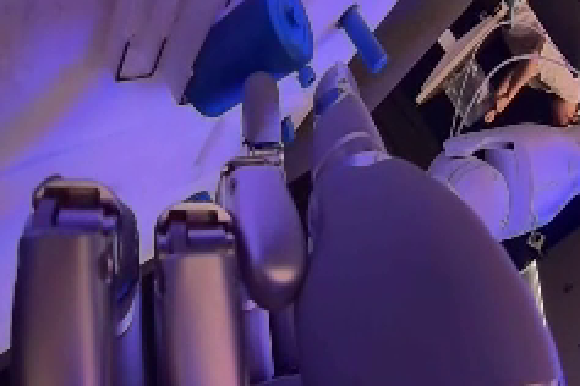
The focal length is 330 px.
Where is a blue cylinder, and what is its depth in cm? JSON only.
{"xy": [270, 32], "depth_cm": 11.6}
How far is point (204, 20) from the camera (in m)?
0.122
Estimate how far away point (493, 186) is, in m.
0.319
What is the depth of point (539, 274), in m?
2.679
